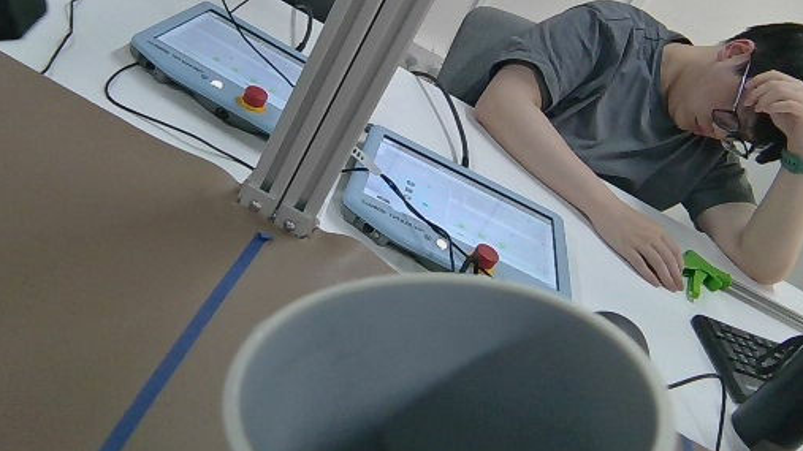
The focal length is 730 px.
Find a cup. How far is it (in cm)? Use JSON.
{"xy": [403, 394], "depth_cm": 17.5}
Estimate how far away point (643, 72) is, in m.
1.271
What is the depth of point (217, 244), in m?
0.558
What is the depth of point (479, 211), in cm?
94.3
